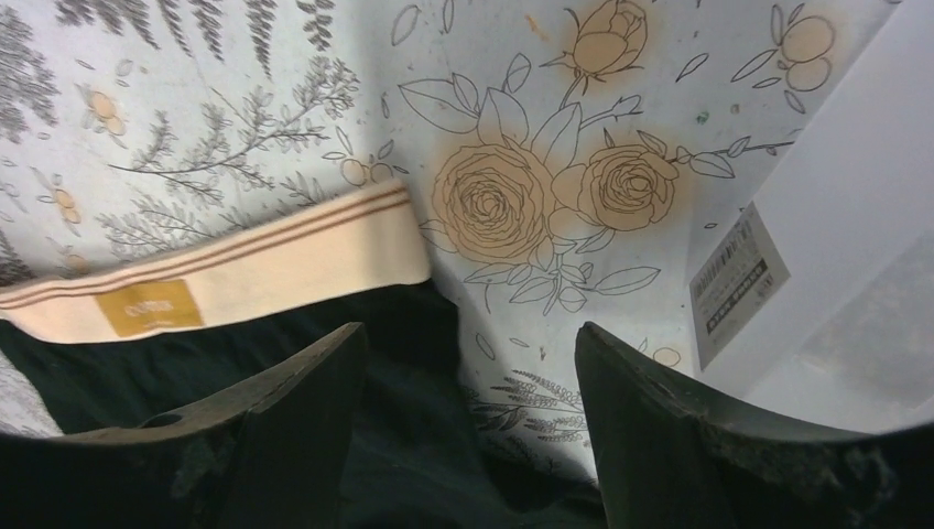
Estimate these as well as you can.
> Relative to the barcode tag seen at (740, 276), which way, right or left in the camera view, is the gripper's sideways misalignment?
Left
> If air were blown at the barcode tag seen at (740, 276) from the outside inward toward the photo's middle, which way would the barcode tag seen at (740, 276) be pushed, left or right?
Left
